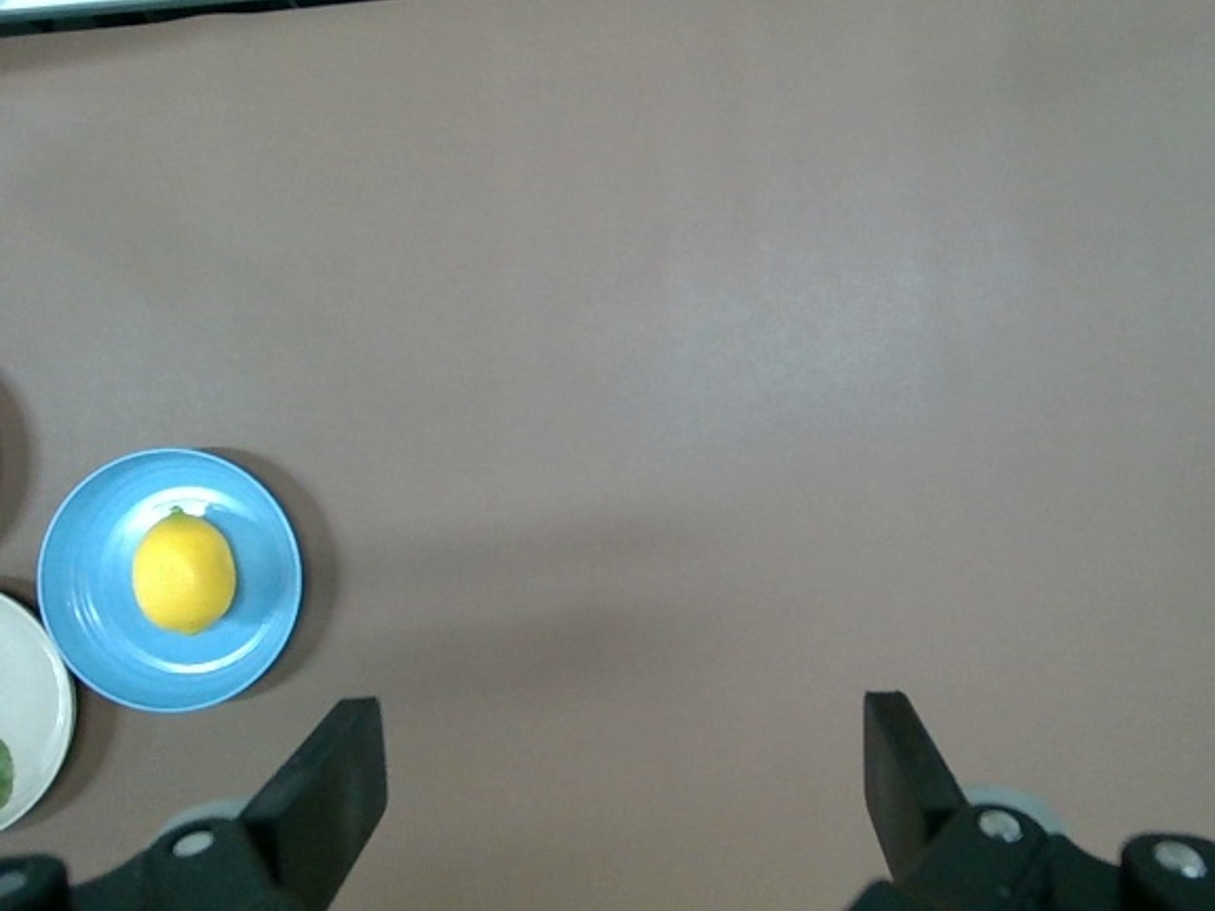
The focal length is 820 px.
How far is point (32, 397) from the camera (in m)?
0.636
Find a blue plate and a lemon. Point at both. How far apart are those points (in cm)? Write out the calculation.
Blue plate: at (142, 667), depth ≈ 62.1 cm
Lemon: at (184, 583), depth ≈ 57.2 cm
Difference in the image plane ≈ 9.9 cm
Depth difference = 62.1 − 57.2 = 4.9 cm
Distance = √(difference in the image plane² + depth difference²) = √(9.9² + 4.9²) = 11.0 cm
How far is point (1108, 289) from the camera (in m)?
0.628
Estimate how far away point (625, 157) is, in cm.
63.4
